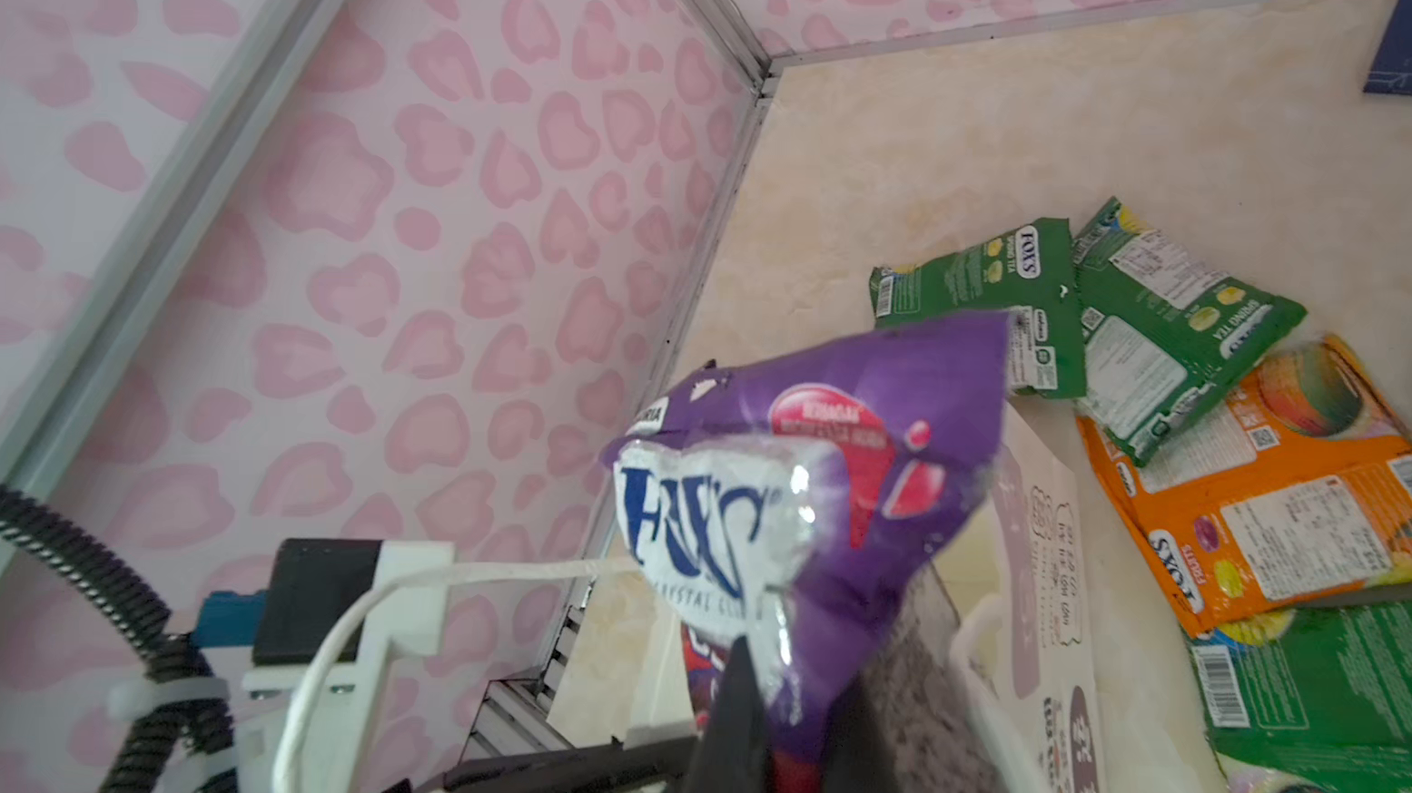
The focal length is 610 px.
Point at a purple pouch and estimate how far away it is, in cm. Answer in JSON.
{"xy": [805, 467], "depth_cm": 7.7}
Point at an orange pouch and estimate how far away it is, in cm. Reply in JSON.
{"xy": [1284, 505], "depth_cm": 33.6}
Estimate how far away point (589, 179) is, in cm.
64.6
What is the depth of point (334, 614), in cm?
16.9
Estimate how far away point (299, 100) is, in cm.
44.5
